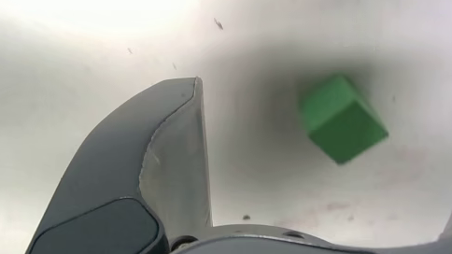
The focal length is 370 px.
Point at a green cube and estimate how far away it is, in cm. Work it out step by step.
Pixel: (341, 121)
Edges: (317, 87), (361, 152)
Apparent size = sqrt((361 - 317)^2 + (152 - 87)^2) = 78 px
Real size ≈ 5.5 cm
Distance from the camera = focal length * real size / apparent size = 370 * 5.5 / 78 = 26.1 cm
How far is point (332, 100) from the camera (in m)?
0.25
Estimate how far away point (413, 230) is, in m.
0.35
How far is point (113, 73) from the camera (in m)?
0.27
